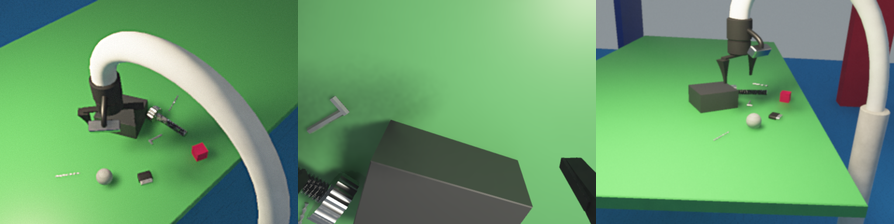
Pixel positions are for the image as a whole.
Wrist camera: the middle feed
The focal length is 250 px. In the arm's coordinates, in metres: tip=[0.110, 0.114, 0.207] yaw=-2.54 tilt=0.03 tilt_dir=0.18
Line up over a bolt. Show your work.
Bolt: at (316, 188)
Spot straight below the gripper: (447, 76)
Offset right in the picture ~ -0.120 m
Offset up in the picture ~ -0.092 m
Picture right, in the arm's axes = (cos(yaw), sin(yaw)) = (cos(-2.54), sin(-2.54)) = (-0.824, -0.566)
Picture up, in the arm's axes = (-sin(yaw), cos(yaw)) = (0.566, -0.824)
Move = offset right * picture right + offset up * picture up = -0.120 * (-0.824, -0.566) + (-0.092) * (0.566, -0.824) = (0.047, 0.144) m
Goal = tip + move = (0.110, 0.114) + (0.047, 0.144) = (0.157, 0.258) m
Distance to move = sqrt(0.047**2 + 0.144**2) = 0.151 m
Already lined up (within 0.02 m)? 0.151 >= 0.02, so no
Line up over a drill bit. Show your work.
Drill bit: at (299, 222)
Spot straight below the gripper: (447, 76)
Offset right in the picture ~ -0.175 m
Offset up in the picture ~ -0.166 m
Picture right, in the arm's axes = (cos(yaw), sin(yaw)) = (cos(-2.54), sin(-2.54)) = (-0.824, -0.566)
Picture up, in the arm's axes = (-sin(yaw), cos(yaw)) = (0.566, -0.824)
Move = offset right * picture right + offset up * picture up = -0.175 * (-0.824, -0.566) + (-0.166) * (0.566, -0.824) = (0.050, 0.236) m
Goal = tip + move = (0.110, 0.114) + (0.050, 0.236) = (0.160, 0.350) m
Distance to move = sqrt(0.050**2 + 0.236**2) = 0.241 m
Already lined up (within 0.02 m)? 0.241 >= 0.02, so no
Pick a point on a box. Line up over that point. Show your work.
Box: at (438, 190)
Spot straight below the gripper: (447, 76)
Offset right in the picture ~ -0.007 m
Offset up in the picture ~ -0.068 m
Picture right, in the arm's axes = (cos(yaw), sin(yaw)) = (cos(-2.54), sin(-2.54)) = (-0.824, -0.566)
Picture up, in the arm's axes = (-sin(yaw), cos(yaw)) = (0.566, -0.824)
Move = offset right * picture right + offset up * picture up = -0.007 * (-0.824, -0.566) + (-0.068) * (0.566, -0.824) = (-0.033, 0.060) m
Goal = tip + move = (0.110, 0.114) + (-0.033, 0.060) = (0.077, 0.174) m
Distance to move = sqrt((-0.033)**2 + 0.060**2) = 0.068 m
Already lined up (within 0.02 m)? 0.068 >= 0.02, so no
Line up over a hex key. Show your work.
Hex key: at (330, 117)
Spot straight below the gripper: (447, 76)
Offset right in the picture ~ -0.103 m
Offset up in the picture ~ -0.033 m
Picture right, in the arm's axes = (cos(yaw), sin(yaw)) = (cos(-2.54), sin(-2.54)) = (-0.824, -0.566)
Picture up, in the arm's axes = (-sin(yaw), cos(yaw)) = (0.566, -0.824)
Move = offset right * picture right + offset up * picture up = -0.103 * (-0.824, -0.566) + (-0.033) * (0.566, -0.824) = (0.066, 0.085) m
Goal = tip + move = (0.110, 0.114) + (0.066, 0.085) = (0.176, 0.199) m
Distance to move = sqrt(0.066**2 + 0.085**2) = 0.108 m
Already lined up (within 0.02 m)? 0.108 >= 0.02, so no
